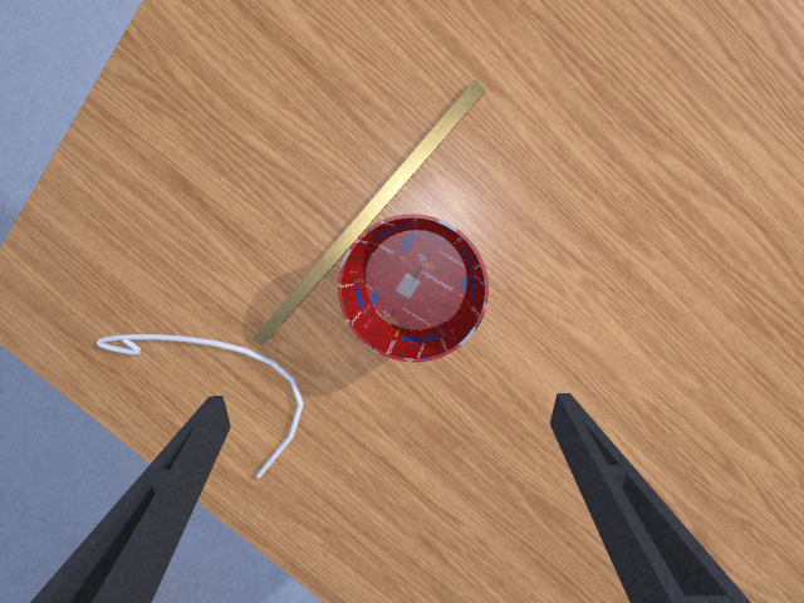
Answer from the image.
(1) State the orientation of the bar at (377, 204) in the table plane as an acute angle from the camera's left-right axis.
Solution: About 48°
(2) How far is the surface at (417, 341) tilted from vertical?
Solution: About 17°
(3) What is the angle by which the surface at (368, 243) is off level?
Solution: About 74°
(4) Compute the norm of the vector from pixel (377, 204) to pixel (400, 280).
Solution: About 65 mm
